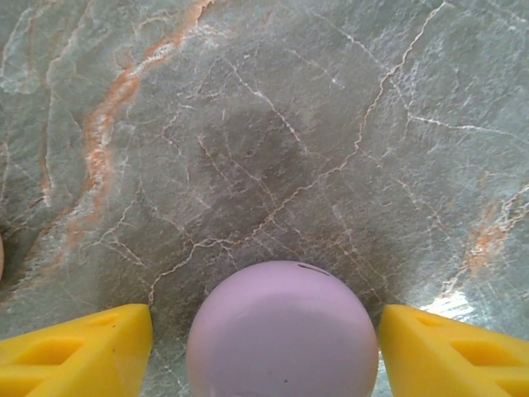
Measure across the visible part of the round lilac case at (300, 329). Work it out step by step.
Physical size ≈ 4.4 cm
Opposite edges: (191, 329), (373, 329)
Size in the image = 373 - 191 = 182 px
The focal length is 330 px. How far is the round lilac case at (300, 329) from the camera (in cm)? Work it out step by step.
Depth = focal length * physical size / size in the image = 330 * 4.4 / 182 = 8.0 cm
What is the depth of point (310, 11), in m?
0.08
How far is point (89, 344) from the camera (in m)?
0.07
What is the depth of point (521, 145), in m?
0.09
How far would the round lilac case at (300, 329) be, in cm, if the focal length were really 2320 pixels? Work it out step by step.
Depth = focal length * physical size / size in the image = 2320 * 4.4 / 182 = 56.1 cm
